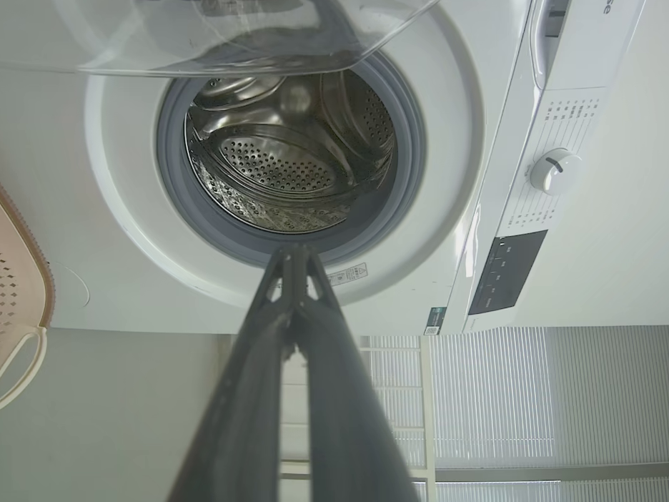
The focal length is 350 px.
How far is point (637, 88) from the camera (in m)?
0.391
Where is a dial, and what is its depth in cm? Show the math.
Location: (558, 166)
Opposite edges: (544, 192), (567, 150)
Size in pixels = √((567 - 544)² + (192 - 150)²) = 48 px
Actual size ≈ 5.6 cm
Depth = focal length × actual size / size in pixels = 350 × 5.6 / 48 = 40.8 cm
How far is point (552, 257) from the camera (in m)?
0.544
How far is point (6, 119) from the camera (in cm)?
43.0
